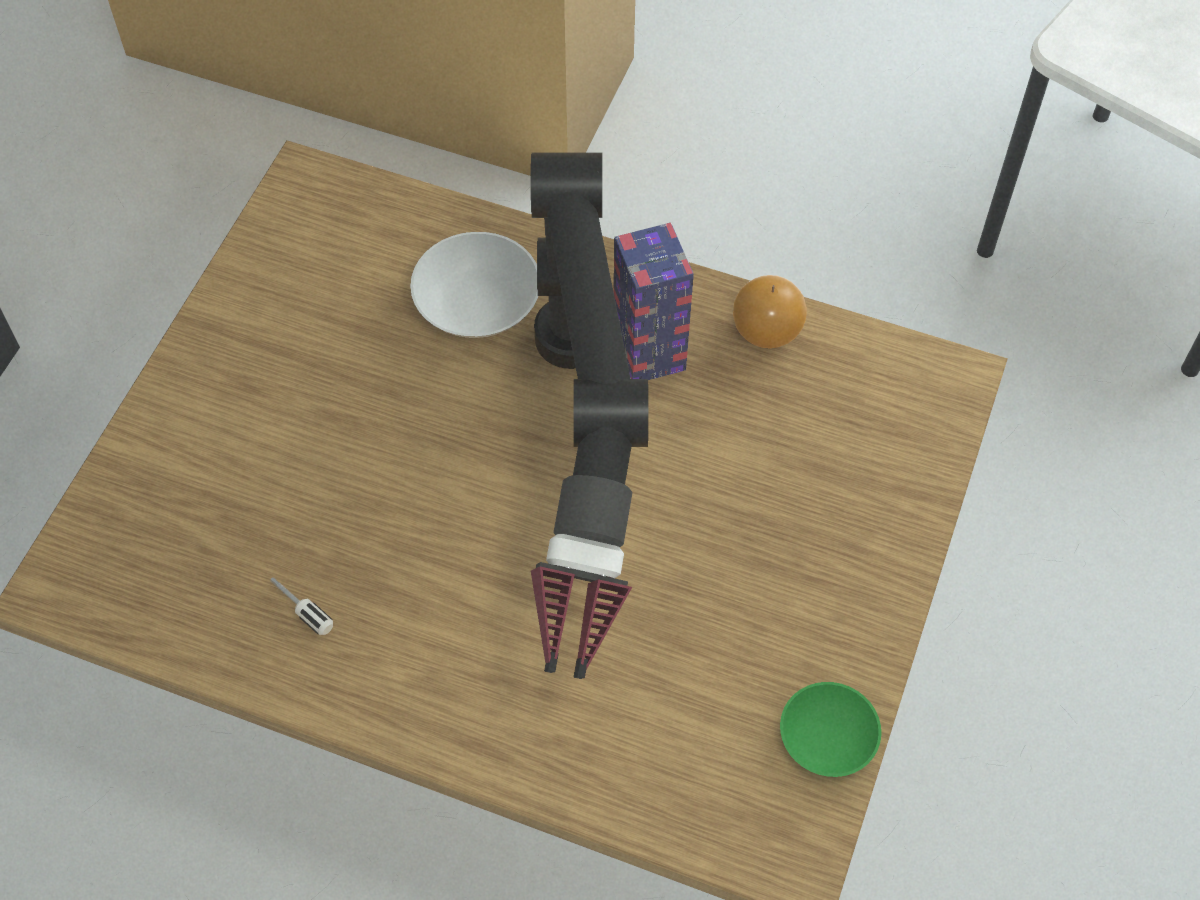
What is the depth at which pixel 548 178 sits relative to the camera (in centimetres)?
165.6

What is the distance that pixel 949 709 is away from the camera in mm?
2408

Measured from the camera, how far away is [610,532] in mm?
1558

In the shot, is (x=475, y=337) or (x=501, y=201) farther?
(x=501, y=201)

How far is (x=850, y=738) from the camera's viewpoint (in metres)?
1.723

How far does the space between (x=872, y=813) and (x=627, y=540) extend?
0.714 metres

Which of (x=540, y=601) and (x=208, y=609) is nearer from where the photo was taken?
(x=540, y=601)

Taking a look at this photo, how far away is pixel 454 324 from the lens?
6.516 ft

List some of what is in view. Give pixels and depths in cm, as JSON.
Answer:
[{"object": "box", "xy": [653, 300], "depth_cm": 182.1}, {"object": "bowl", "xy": [830, 729], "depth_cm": 172.8}]

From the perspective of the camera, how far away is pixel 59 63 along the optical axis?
3047 mm

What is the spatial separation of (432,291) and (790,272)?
96.1 cm

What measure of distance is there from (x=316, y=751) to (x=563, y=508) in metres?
0.954

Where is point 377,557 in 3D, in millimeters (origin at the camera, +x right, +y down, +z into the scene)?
(-239, 115, 1834)

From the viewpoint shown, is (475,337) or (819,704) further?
(475,337)

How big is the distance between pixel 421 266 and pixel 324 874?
0.850m

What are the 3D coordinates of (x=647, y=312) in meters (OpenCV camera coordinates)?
(0.051, -0.148, 1.837)

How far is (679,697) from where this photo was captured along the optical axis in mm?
1750

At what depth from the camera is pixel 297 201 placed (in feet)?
6.851
